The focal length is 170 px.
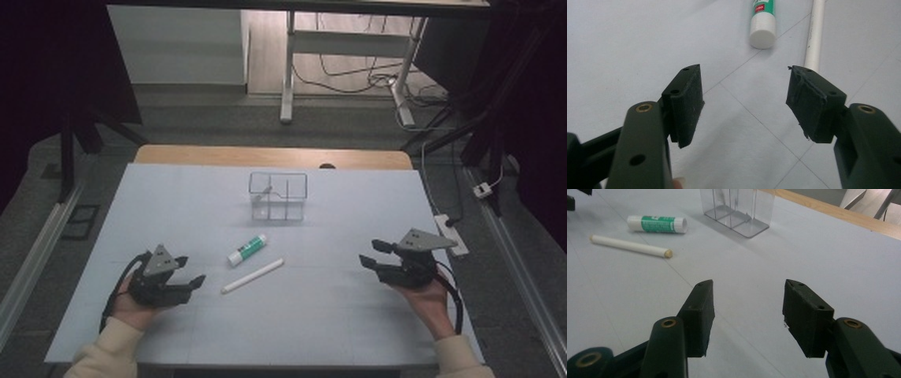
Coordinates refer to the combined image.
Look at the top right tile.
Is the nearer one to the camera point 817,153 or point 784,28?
point 817,153

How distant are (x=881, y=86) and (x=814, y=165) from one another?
9.9 cm

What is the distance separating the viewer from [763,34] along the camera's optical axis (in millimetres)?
161

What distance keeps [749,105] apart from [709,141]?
4.5cm

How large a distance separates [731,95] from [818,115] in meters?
0.088

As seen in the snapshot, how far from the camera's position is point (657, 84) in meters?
0.159

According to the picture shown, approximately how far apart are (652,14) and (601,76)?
97 mm

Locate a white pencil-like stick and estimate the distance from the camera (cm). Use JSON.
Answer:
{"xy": [814, 35], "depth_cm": 17.1}

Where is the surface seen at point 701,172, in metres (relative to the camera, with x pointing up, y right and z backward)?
(-0.056, -0.023, -0.122)

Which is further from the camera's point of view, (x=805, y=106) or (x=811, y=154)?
(x=811, y=154)

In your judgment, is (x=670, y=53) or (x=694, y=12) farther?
(x=694, y=12)

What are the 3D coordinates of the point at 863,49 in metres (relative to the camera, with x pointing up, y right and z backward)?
(0.045, 0.132, -0.173)

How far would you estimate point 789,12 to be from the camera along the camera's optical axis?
204 millimetres

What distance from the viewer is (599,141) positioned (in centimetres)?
6.3

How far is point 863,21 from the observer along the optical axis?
19.2 cm

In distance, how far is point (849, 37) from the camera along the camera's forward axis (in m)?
0.182

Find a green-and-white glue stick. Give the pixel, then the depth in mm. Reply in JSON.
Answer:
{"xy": [762, 18], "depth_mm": 164}

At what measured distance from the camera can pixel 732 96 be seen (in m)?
0.152

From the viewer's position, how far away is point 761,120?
0.140 metres
